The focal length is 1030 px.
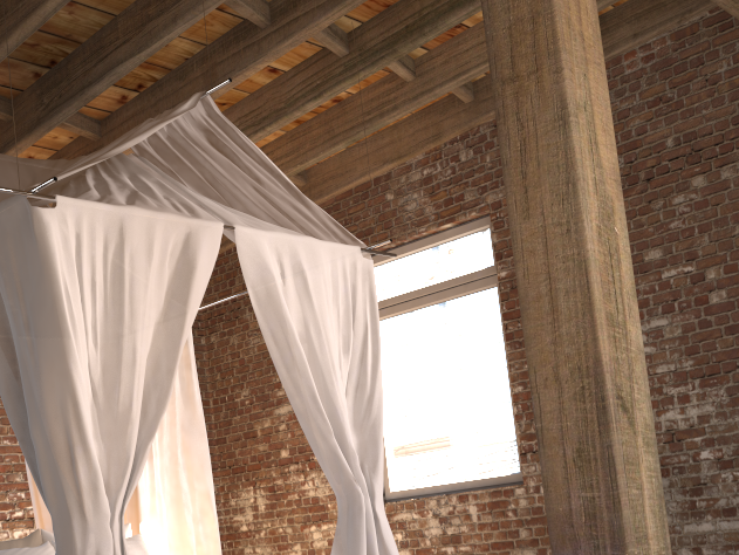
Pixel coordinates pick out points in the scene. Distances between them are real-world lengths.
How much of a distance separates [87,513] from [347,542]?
4.61 feet

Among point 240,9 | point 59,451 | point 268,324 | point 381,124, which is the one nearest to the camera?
point 59,451

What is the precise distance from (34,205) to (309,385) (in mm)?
1355

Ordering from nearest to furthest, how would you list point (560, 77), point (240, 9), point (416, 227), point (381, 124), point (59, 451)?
1. point (560, 77)
2. point (59, 451)
3. point (240, 9)
4. point (381, 124)
5. point (416, 227)

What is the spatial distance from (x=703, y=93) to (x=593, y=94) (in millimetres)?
2672

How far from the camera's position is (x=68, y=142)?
6960 mm

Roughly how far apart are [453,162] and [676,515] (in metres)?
2.80

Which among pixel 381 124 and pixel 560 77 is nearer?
pixel 560 77

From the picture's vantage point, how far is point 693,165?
19.4ft

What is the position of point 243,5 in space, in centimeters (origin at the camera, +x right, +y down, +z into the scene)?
(-64, -135, 548)

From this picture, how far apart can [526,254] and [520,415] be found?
3.25 meters

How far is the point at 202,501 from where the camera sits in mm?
5949

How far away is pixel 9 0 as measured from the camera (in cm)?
518

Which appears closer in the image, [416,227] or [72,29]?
[72,29]

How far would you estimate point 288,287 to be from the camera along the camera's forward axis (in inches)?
186

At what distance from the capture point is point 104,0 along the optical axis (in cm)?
548

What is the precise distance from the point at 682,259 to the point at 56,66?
3.65 meters

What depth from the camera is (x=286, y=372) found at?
462cm

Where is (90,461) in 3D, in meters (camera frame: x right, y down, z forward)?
(-1.00, 0.66, 3.69)

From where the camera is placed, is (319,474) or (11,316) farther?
(319,474)

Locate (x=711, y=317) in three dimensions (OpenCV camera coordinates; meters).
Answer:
(1.91, 0.22, 5.73)

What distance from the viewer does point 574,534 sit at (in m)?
3.20

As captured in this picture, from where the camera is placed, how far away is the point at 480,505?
6.66 metres
